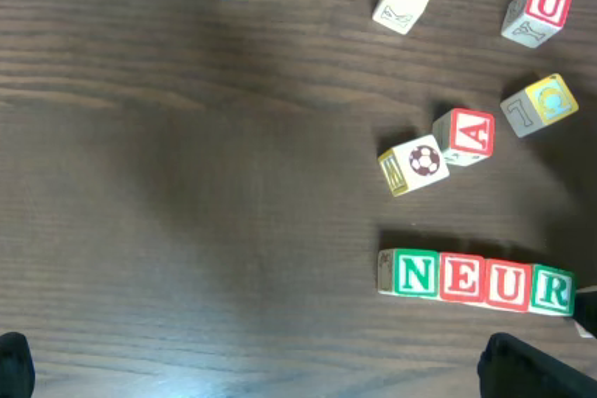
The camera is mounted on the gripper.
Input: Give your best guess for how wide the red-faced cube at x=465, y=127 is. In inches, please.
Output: 1.4 inches.
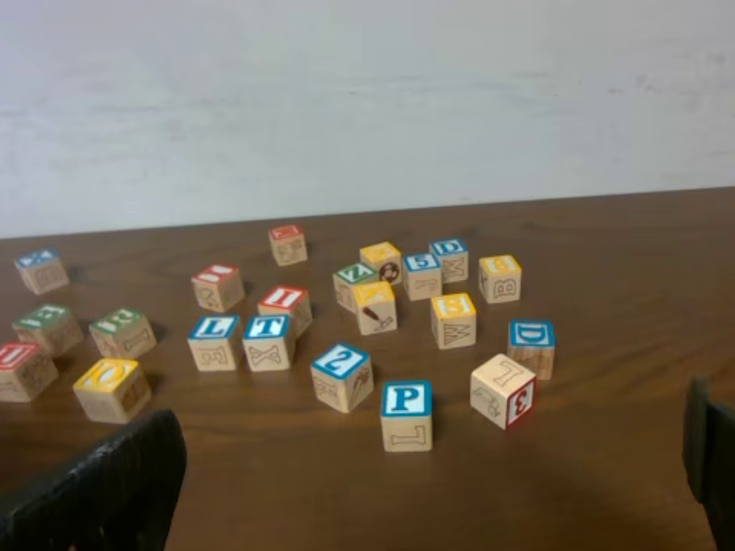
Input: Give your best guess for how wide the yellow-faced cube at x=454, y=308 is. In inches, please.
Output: 1.3 inches.
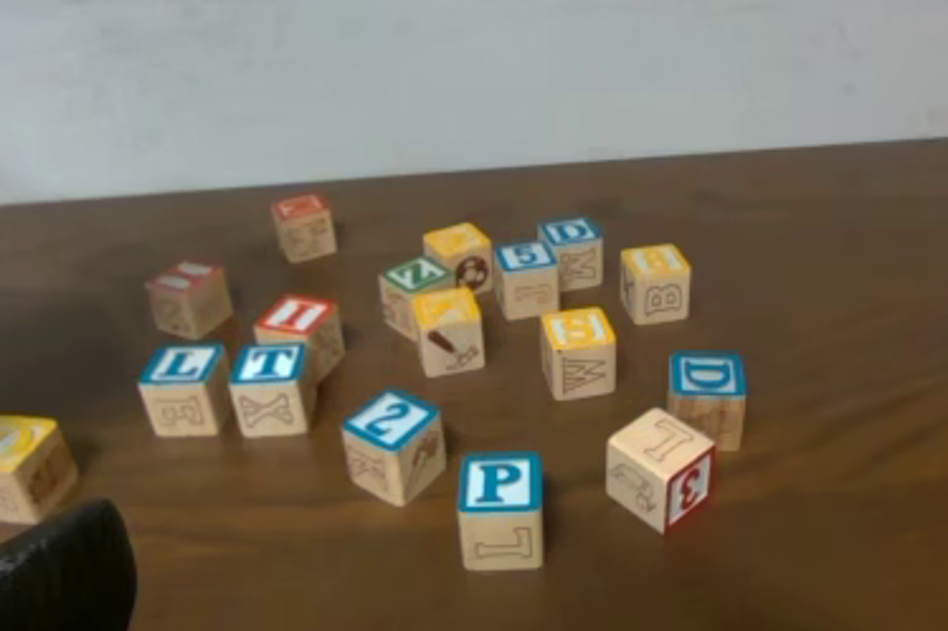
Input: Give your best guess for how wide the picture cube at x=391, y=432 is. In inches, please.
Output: 1.8 inches.
